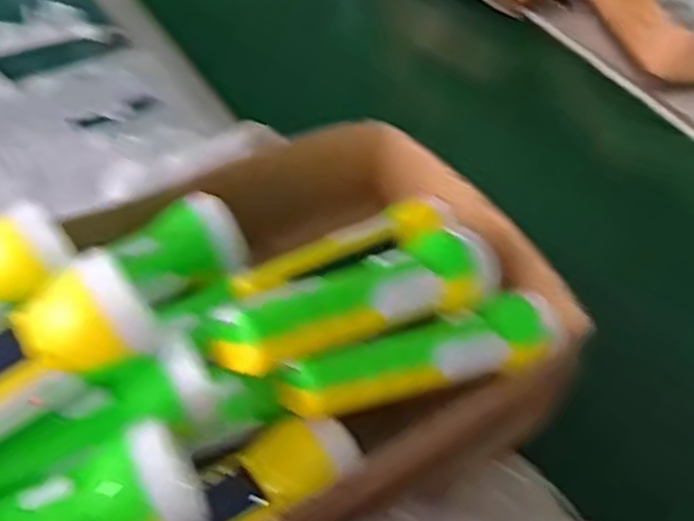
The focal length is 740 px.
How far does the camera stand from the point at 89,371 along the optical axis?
32.0cm

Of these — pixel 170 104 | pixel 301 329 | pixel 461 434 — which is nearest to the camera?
pixel 301 329

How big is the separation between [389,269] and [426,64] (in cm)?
71.9

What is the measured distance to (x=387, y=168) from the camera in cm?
51.2

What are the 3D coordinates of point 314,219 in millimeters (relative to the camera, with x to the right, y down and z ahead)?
(-22, -26, 503)

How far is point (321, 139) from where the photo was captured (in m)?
0.490

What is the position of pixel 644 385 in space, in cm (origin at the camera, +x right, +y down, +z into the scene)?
(30.4, 13.0, 75.2)

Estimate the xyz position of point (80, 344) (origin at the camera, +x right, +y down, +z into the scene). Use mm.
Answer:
(-114, 36, 314)

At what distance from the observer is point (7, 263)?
0.377 meters

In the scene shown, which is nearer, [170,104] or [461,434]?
[461,434]

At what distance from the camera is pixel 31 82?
2.247 feet

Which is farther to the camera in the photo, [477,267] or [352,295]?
[477,267]

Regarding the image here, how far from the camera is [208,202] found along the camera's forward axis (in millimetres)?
445

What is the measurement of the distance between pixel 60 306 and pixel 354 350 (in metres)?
0.143

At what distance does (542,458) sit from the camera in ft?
2.517

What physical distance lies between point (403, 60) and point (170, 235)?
74.1cm

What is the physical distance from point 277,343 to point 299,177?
6.63 inches

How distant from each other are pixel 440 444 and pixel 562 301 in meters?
0.114

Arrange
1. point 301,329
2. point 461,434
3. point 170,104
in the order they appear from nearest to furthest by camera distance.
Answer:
point 301,329
point 461,434
point 170,104

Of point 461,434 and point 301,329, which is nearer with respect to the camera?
point 301,329

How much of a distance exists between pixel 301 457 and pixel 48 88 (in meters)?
0.471

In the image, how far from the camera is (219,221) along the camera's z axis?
0.446m

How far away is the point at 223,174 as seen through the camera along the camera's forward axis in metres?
0.462
